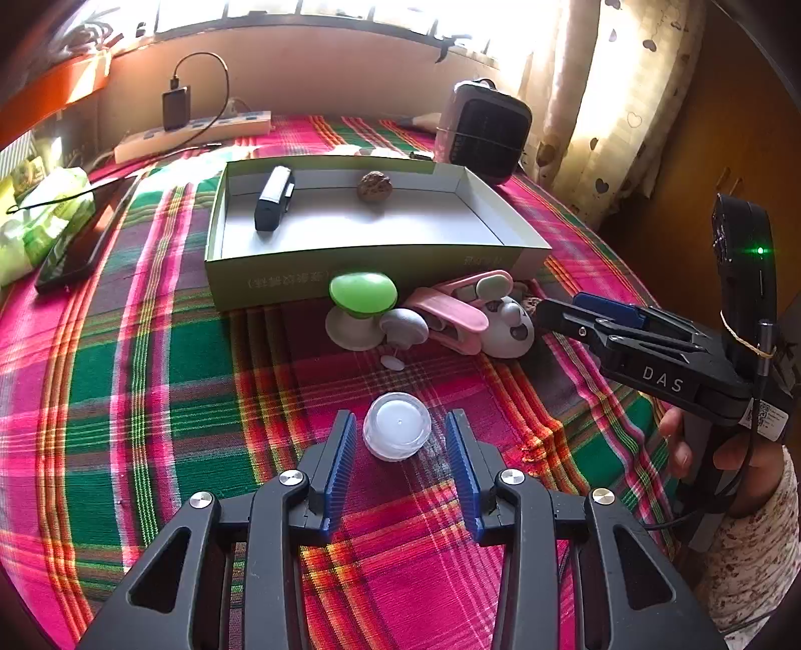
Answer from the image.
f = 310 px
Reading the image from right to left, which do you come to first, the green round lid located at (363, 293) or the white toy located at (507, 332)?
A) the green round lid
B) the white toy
B)
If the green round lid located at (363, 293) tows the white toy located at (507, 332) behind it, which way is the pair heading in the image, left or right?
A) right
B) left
B)
